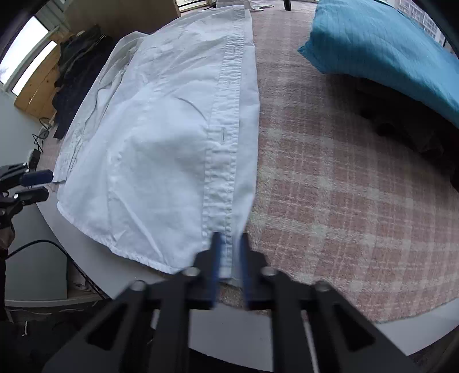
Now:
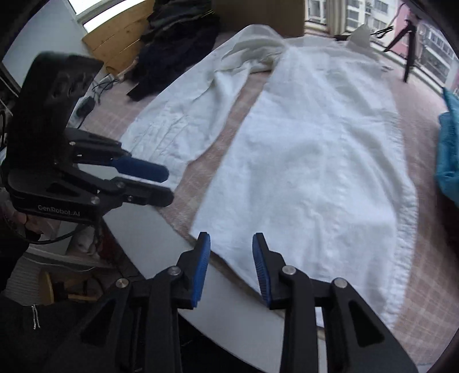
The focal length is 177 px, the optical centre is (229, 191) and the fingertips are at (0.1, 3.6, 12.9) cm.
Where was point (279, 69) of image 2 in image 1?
[132, 64]
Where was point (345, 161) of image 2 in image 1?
[150, 106]
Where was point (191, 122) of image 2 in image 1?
[84, 139]
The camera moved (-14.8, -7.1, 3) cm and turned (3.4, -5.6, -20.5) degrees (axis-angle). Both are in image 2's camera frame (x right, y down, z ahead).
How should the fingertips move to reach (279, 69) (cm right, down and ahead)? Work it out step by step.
Match in image 1: (132, 64)
Lens distortion: too large to triangulate
Depth ≈ 22.5 cm
Right of the camera ≈ 8.0 cm
Down from the camera ≈ -19.6 cm
From the fingertips = (right, down, depth) − fingertips = (8.0, -19.6, 22.5) − (0.1, 3.6, 12.9) = (7.9, -23.2, 9.6) cm
Between the fingers? no
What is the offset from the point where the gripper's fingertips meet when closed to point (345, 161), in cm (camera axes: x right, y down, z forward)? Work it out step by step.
Match in image 1: (150, 106)
Lens distortion: too large to triangulate
Depth ≈ 16.0 cm
Right of the camera ≈ 12.6 cm
Down from the camera ≈ -3.2 cm
From the fingertips = (right, down, depth) − fingertips = (12.6, -3.2, 16.0) − (0.1, 3.6, 12.9) = (12.5, -6.8, 3.1) cm
Between the fingers? no
